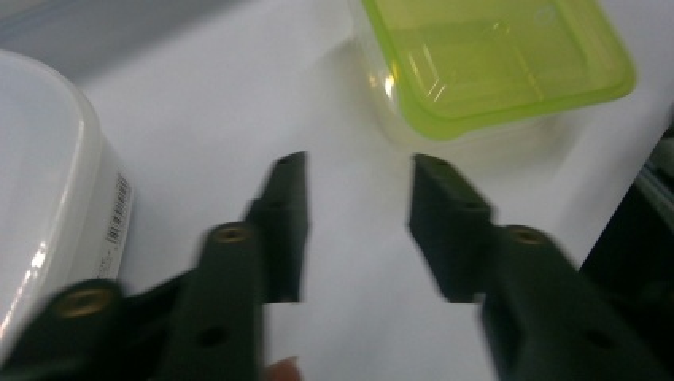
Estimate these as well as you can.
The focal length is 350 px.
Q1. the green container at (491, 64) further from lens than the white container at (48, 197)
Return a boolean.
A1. true

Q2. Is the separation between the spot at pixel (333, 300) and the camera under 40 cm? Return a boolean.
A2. true

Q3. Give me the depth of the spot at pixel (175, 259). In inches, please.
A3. about 6.0 in

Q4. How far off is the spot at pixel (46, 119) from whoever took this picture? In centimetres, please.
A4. about 10.0 cm

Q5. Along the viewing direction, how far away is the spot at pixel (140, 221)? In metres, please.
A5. about 0.154 m

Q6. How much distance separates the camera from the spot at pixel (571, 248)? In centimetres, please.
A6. about 20.4 cm

